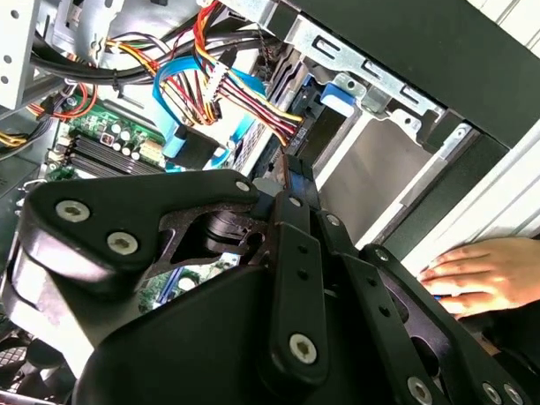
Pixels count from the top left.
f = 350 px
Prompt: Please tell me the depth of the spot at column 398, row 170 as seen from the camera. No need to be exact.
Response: 23 cm.

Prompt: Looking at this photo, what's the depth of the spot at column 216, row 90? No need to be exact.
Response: 17 cm.

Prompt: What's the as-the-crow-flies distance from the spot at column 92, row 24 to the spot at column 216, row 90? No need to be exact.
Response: 14 cm.

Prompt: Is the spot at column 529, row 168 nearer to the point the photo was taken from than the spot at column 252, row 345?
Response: No.

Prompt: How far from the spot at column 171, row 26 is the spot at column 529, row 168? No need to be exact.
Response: 39 cm.

